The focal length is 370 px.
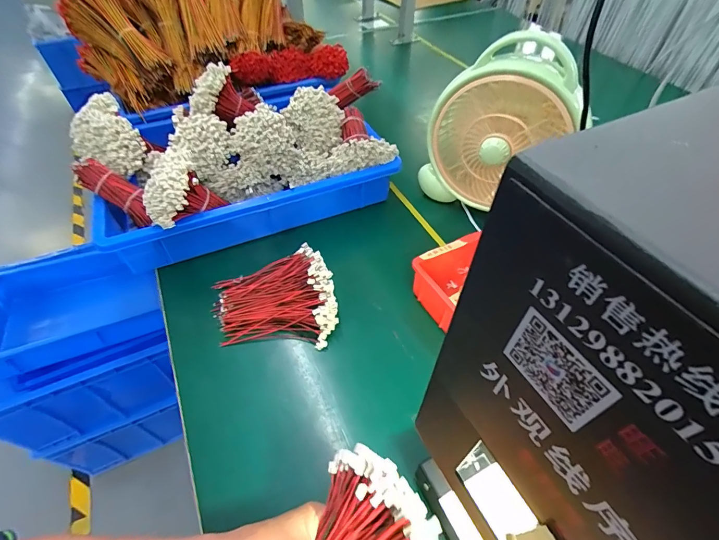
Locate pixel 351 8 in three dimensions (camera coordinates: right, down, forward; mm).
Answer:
(-30, -1037, 1475)

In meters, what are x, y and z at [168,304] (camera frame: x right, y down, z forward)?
(-0.256, 0.046, 0.496)

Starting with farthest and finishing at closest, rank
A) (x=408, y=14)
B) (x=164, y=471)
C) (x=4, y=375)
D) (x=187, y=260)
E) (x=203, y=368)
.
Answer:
(x=408, y=14), (x=164, y=471), (x=4, y=375), (x=187, y=260), (x=203, y=368)

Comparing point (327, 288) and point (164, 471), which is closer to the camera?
point (327, 288)

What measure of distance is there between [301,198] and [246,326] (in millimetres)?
200

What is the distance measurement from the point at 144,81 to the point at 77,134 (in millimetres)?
218

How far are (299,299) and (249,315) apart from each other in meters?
0.06

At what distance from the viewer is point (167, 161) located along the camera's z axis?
44.5cm

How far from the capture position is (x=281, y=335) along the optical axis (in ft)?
1.51

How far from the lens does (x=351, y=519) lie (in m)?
0.28

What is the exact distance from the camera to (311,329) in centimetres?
46.2

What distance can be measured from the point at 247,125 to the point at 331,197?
0.515 ft

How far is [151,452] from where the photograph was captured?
1043 millimetres

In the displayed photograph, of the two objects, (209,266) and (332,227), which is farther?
(332,227)

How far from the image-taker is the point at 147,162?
0.53m

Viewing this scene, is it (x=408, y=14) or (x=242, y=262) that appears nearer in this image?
(x=242, y=262)

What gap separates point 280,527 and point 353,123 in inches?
22.98

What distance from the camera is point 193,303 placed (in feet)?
1.61

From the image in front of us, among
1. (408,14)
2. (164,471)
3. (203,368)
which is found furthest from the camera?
(408,14)

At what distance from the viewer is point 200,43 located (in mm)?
625

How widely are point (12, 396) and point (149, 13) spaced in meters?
0.76

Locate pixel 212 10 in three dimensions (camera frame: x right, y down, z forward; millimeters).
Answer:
(-293, -517, 741)

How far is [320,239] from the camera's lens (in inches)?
23.97
